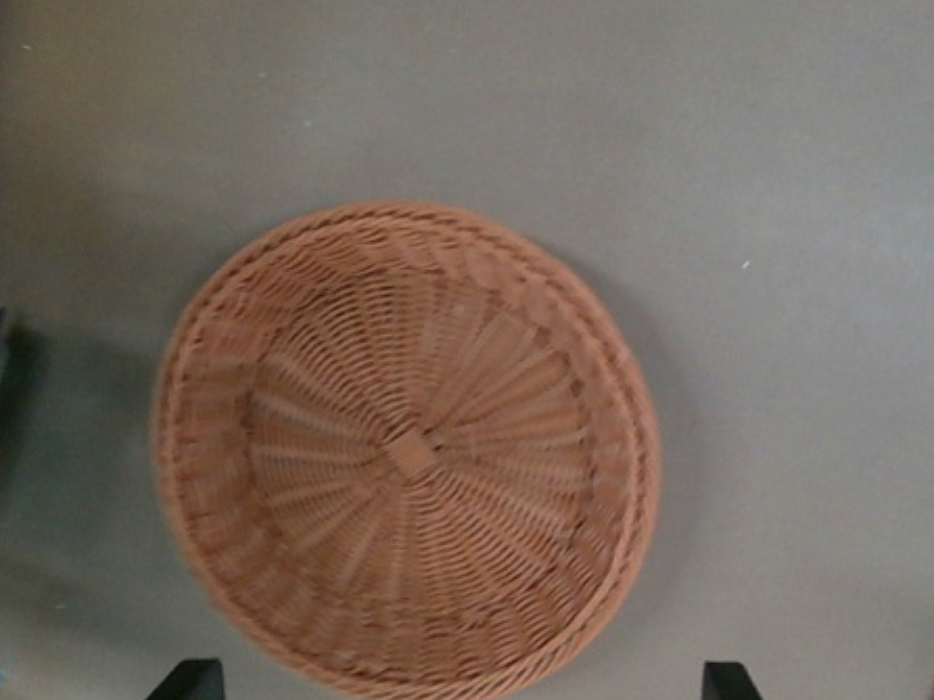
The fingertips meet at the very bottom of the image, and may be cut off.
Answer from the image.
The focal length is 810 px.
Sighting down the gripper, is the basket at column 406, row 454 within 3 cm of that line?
no

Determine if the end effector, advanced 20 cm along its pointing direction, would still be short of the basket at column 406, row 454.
yes

